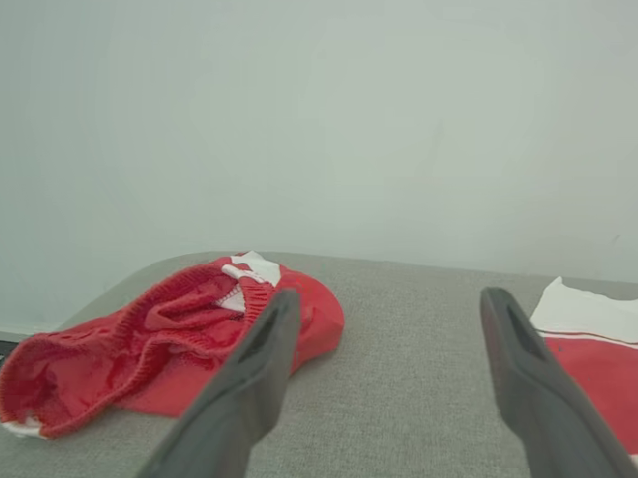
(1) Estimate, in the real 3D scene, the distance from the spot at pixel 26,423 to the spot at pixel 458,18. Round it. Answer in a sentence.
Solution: The distance from the spot at pixel 26,423 to the spot at pixel 458,18 is 23 in.
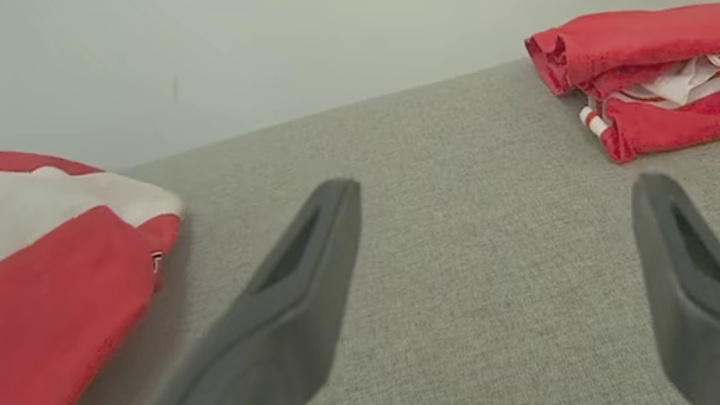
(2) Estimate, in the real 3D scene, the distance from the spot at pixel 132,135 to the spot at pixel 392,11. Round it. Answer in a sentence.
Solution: The distance from the spot at pixel 132,135 to the spot at pixel 392,11 is 10 in.
